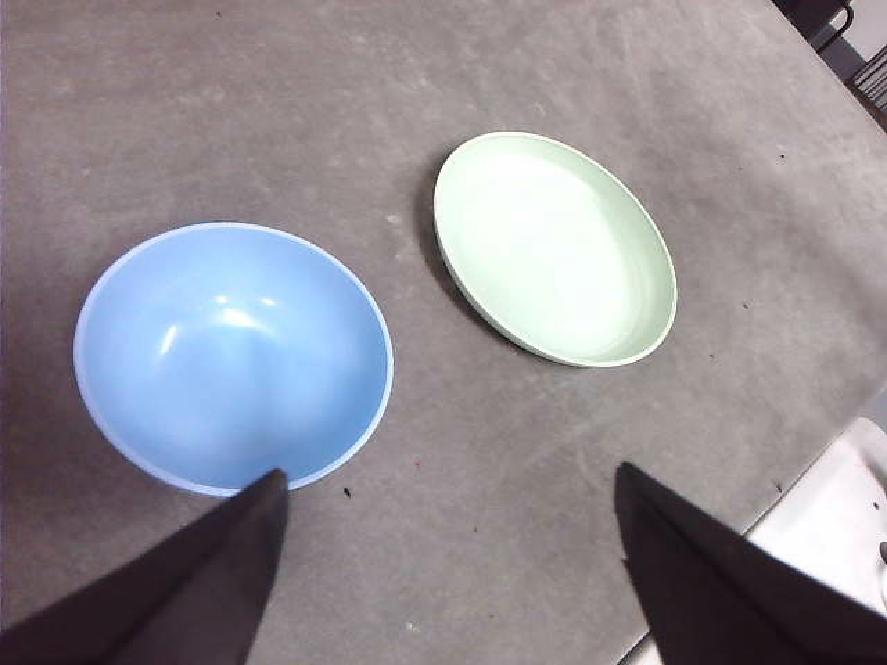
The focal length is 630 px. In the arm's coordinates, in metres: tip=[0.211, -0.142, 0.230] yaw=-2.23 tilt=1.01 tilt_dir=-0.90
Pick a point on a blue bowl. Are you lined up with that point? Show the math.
Blue bowl: pixel (236, 359)
Spot straight below the gripper: (291, 648)
Gap right in the image ≈ -0.050 m
Gap up in the image ≈ 0.130 m
Image right, in the arm's axes = (cos(yaw), sin(yaw)) = (cos(-2.23), sin(-2.23)) = (-0.612, -0.790)
Image up, in the arm's axes = (-sin(yaw), cos(yaw)) = (0.790, -0.612)
Move = gap right · image right + gap up · image up = -0.050 · (-0.612, -0.790) + 0.130 · (0.790, -0.612) = (0.133, -0.040) m
Target = tip + move = (0.211, -0.142) + (0.133, -0.040) = (0.344, -0.182) m
Length of the move = √(0.133² + (-0.040)²) = 0.139 m
Lined up (within 0.02 m)? 0.139 ≥ 0.02, so no
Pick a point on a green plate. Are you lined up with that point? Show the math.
Green plate: pixel (556, 252)
Spot straight below the gripper: (291, 648)
Gap right in the image ≈ 0.157 m
Gap up in the image ≈ 0.274 m
Image right, in the arm's axes = (cos(yaw), sin(yaw)) = (cos(-2.23), sin(-2.23)) = (-0.612, -0.790)
Image up, in the arm's axes = (-sin(yaw), cos(yaw)) = (0.790, -0.612)
Move = gap right · image right + gap up · image up = 0.157 · (-0.612, -0.790) + 0.274 · (0.790, -0.612) = (0.120, -0.292) m
Target = tip + move = (0.211, -0.142) + (0.120, -0.292) = (0.331, -0.434) m
Length of the move = √(0.120² + (-0.292)²) = 0.316 m
Lined up (within 0.02 m)? 0.316 ≥ 0.02, so no
